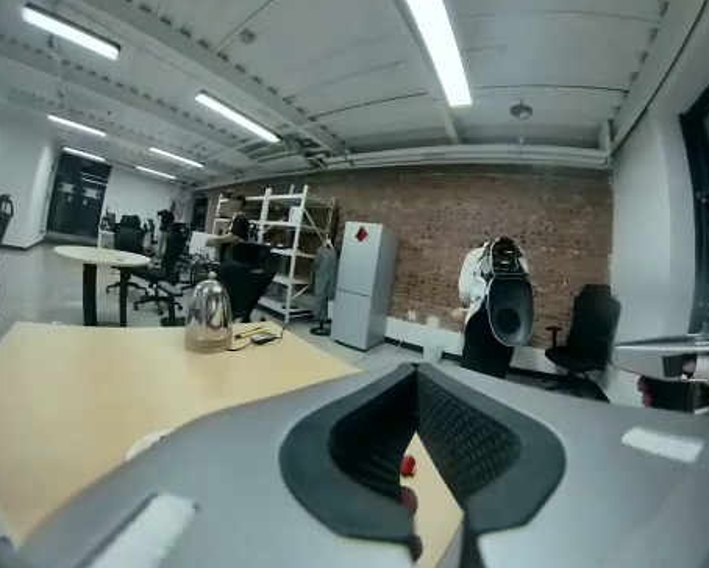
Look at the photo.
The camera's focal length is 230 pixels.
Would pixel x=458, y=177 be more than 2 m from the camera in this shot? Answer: yes
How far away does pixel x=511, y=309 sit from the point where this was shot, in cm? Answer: about 133.5 cm
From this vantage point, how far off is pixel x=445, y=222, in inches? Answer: about 107.4 in
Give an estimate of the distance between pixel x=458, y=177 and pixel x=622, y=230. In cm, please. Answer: about 202.6 cm
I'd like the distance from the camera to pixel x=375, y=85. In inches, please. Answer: about 74.9 in
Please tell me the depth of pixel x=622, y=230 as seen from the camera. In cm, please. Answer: about 133.9 cm
